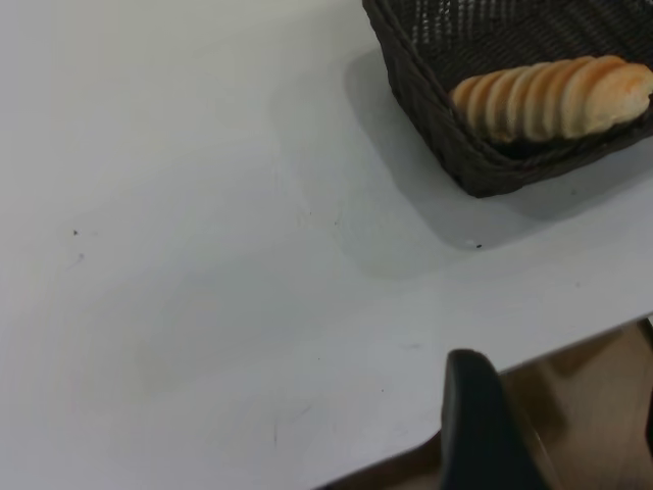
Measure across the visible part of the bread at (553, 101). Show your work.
Physical size ~ 4.9 cm
Edges: (548, 62), (559, 138)
Size in the image = sqrt((559 - 548)**2 + (138 - 62)**2) = 77 px
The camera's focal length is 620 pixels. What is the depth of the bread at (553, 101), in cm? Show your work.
Depth = focal length * physical size / size in the image = 620 * 4.9 / 77 = 39.5 cm
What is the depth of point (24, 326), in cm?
43.4
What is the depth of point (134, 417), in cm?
41.0
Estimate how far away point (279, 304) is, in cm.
43.9
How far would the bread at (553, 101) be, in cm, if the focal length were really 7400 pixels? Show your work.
Depth = focal length * physical size / size in the image = 7400 * 4.9 / 77 = 470.9 cm
